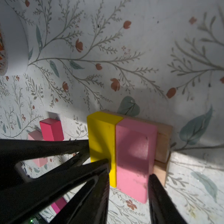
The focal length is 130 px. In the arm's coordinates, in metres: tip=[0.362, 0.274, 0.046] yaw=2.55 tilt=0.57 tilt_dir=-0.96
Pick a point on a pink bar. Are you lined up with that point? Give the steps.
Pink bar: at (134, 139)
Spot straight below the gripper: (131, 175)
Error right in the picture ≈ 0.004 m
Error up in the picture ≈ 0.030 m
Picture right, in the arm's axes = (cos(yaw), sin(yaw)) = (cos(2.55), sin(2.55)) = (-0.830, 0.558)
Picture up, in the arm's axes = (-sin(yaw), cos(yaw)) = (-0.558, -0.830)
Move = error right × picture right + error up × picture up = 0.004 × (-0.830, 0.558) + 0.030 × (-0.558, -0.830) = (-0.020, -0.023) m
Goal = tip + move = (0.362, 0.274) + (-0.020, -0.023) = (0.342, 0.251) m
Length of the move = √((-0.020)² + (-0.023)²) = 0.030 m
Lined up (within 0.02 m)? 0.030 ≥ 0.02, so no
